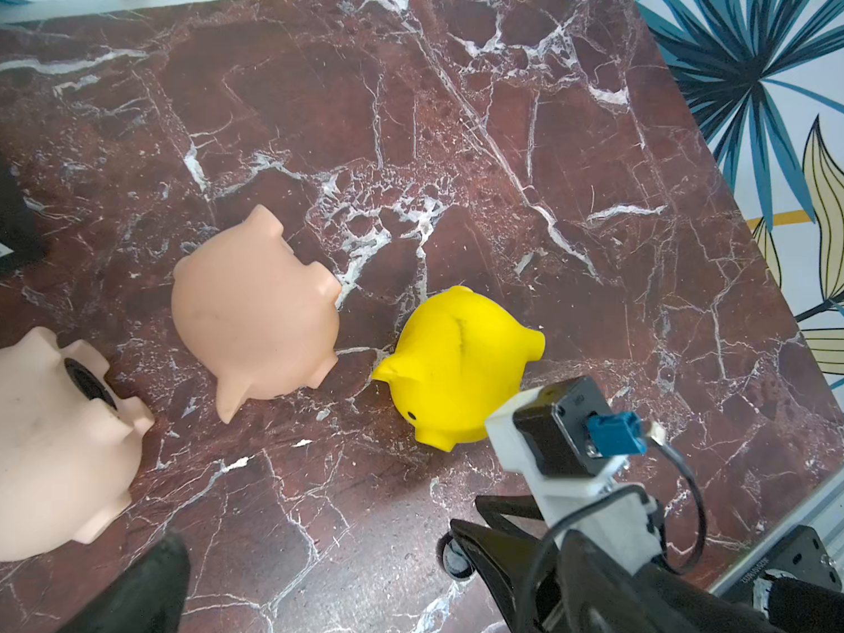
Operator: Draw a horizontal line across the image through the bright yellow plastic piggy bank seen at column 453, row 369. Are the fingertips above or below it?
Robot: below
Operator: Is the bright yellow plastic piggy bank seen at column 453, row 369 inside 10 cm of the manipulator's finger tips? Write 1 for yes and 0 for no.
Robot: 0
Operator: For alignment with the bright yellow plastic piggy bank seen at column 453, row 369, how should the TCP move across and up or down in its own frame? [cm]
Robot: right by 5.7 cm; down by 5.0 cm
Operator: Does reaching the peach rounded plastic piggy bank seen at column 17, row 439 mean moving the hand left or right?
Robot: left
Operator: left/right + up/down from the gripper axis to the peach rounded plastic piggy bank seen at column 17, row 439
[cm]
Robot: left by 18.0 cm; down by 4.2 cm
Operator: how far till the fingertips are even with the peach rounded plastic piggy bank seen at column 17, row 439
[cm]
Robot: about 8.5 cm
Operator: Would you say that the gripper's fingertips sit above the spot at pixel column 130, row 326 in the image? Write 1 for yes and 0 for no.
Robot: 0
